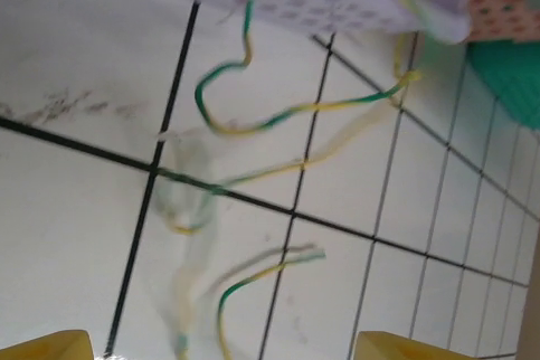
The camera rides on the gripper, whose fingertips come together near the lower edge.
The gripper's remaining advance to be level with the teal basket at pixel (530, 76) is 31.2 centimeters.
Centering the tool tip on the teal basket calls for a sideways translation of 26.5 centimeters right.
